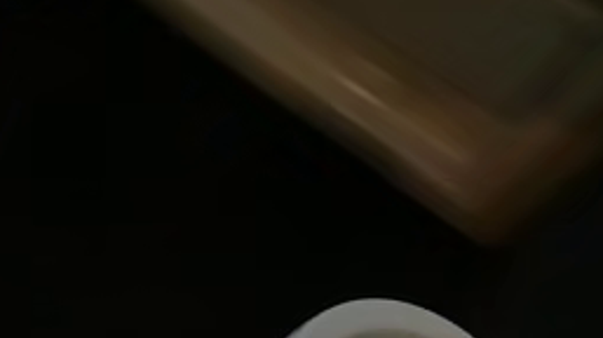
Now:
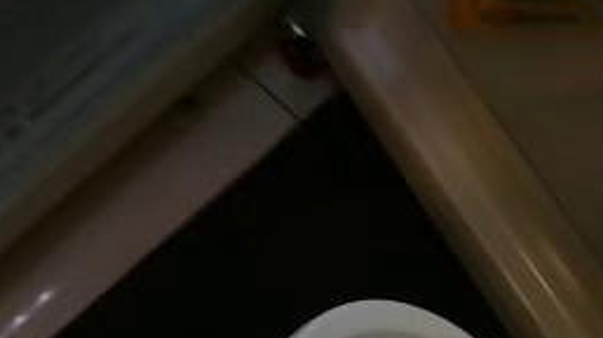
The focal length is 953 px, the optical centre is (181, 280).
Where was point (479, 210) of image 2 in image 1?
out of view
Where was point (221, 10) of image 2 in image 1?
out of view
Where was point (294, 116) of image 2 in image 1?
out of view
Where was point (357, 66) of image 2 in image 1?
out of view
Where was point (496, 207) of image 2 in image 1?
out of view
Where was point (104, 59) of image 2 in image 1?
out of view
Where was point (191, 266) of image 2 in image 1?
out of view
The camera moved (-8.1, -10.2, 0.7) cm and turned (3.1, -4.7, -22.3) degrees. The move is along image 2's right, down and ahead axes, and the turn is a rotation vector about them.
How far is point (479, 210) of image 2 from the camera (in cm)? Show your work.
Match in image 1: out of view, so can't triangulate
Depth ~ 64.1 cm
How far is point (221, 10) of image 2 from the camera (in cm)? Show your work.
Match in image 1: out of view, so can't triangulate
Depth ~ 68.9 cm
